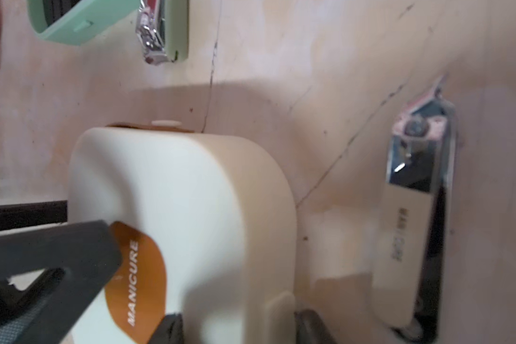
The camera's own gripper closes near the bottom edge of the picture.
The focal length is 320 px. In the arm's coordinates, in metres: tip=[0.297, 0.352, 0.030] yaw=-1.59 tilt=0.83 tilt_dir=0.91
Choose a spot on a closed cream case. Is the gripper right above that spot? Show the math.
Closed cream case: at (197, 199)
Going straight down, the gripper lands at: (234, 342)
Error right in the picture ≈ -0.006 m
Error up in the picture ≈ 0.041 m
Picture right, in the arm's axes = (cos(yaw), sin(yaw)) = (cos(-1.59), sin(-1.59)) = (-0.019, -1.000)
Picture up, in the arm's axes = (-sin(yaw), cos(yaw)) = (1.000, -0.019)
Move = error right · picture right + error up · picture up = -0.006 · (-0.019, -1.000) + 0.041 · (1.000, -0.019) = (0.041, 0.005) m
Target = tip + move = (0.297, 0.352) + (0.041, 0.005) = (0.338, 0.357) m
Distance to move = √(0.041² + 0.005²) = 0.041 m
Lined up (within 0.02 m)? 0.041 ≥ 0.02, so no
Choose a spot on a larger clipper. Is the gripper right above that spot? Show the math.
Larger clipper: at (415, 224)
Going straight down, the gripper lands at: (234, 342)
Error right in the picture ≈ 0.044 m
Error up in the picture ≈ 0.037 m
Picture right, in the arm's axes = (cos(yaw), sin(yaw)) = (cos(-1.59), sin(-1.59)) = (-0.019, -1.000)
Picture up, in the arm's axes = (-sin(yaw), cos(yaw)) = (1.000, -0.019)
Move = error right · picture right + error up · picture up = 0.044 · (-0.019, -1.000) + 0.037 · (1.000, -0.019) = (0.036, -0.045) m
Target = tip + move = (0.297, 0.352) + (0.036, -0.045) = (0.333, 0.307) m
Distance to move = √(0.036² + (-0.045)²) = 0.058 m
Lined up (within 0.02 m)? 0.058 ≥ 0.02, so no
